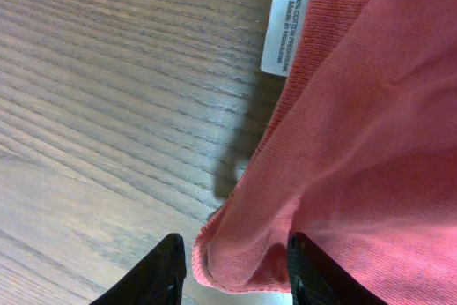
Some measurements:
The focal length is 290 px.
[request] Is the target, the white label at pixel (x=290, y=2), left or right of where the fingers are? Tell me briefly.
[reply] Right, no doubt.
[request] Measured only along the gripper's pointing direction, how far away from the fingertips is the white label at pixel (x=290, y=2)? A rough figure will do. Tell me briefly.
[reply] 2 centimeters.
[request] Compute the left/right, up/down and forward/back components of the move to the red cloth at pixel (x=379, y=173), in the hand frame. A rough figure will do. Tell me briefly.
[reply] Approximately 5 centimeters right, 3 centimeters up and 1 centimeter forward.
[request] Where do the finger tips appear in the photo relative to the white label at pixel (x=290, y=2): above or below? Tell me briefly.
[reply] In the photo, the finger tips are below the white label at pixel (x=290, y=2).
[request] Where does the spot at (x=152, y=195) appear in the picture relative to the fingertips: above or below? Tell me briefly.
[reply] The spot at (x=152, y=195) appears above the fingertips in the picture.
